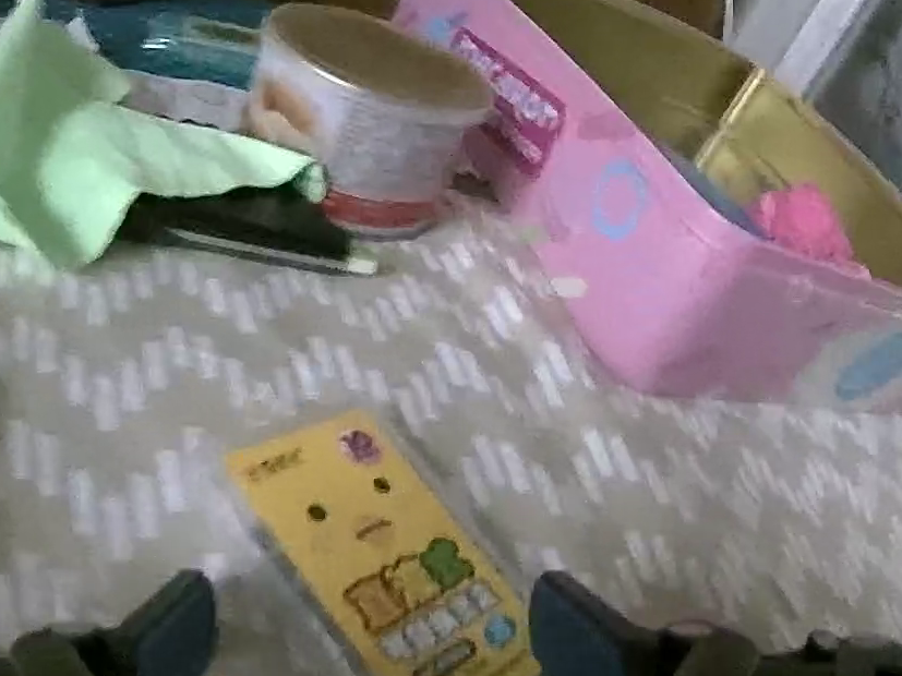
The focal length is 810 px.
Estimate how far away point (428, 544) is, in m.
0.183
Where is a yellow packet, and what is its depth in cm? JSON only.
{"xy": [380, 578], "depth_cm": 17.3}
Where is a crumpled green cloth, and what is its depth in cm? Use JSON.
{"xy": [61, 161], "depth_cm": 22.3}
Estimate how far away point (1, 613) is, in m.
0.141
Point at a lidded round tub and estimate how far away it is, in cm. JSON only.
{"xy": [370, 131], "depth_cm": 24.2}
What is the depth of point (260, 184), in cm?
24.3
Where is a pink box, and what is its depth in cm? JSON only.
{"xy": [745, 324], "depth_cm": 25.7}
